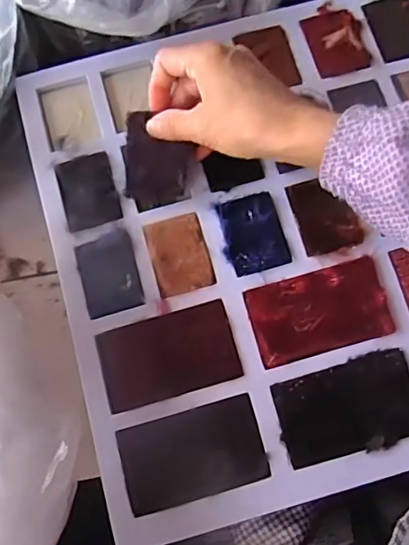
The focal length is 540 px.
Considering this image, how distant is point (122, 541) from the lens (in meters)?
0.322

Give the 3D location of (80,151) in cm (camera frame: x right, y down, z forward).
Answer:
(-8.9, -8.6, 39.5)

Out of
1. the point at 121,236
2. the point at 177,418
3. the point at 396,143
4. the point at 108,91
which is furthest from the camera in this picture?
the point at 108,91

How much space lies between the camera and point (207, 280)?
1.189 ft

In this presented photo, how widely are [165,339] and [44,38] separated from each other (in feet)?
0.876

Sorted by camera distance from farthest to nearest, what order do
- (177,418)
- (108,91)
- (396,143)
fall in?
(108,91) > (177,418) > (396,143)

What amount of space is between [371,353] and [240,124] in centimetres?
16.5

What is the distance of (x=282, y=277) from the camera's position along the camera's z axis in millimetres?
361

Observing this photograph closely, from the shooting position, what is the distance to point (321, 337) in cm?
34.2

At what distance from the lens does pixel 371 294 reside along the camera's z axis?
0.354 m

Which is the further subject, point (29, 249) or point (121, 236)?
point (29, 249)

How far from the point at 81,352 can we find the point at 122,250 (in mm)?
75

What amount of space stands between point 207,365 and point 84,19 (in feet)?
0.800

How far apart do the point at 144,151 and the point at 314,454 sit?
229 millimetres

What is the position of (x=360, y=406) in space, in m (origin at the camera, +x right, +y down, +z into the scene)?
(0.098, 0.085, 0.332)

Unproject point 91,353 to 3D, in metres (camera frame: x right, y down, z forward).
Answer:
(-0.075, 0.056, 0.358)

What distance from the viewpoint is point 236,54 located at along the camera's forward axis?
1.093ft

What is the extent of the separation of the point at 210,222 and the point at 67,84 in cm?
16.1

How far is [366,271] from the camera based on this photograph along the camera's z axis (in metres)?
0.359

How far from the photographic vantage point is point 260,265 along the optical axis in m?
0.363

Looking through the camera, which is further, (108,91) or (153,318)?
(108,91)

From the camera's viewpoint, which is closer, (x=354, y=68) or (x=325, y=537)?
(x=354, y=68)

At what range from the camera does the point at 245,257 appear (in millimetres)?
364
